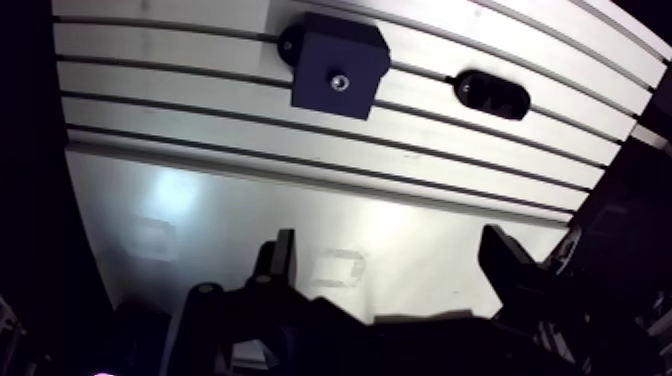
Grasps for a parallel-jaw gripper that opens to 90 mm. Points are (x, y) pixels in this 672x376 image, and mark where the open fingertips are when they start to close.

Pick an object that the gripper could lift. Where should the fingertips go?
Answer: [[487, 116], [502, 75]]

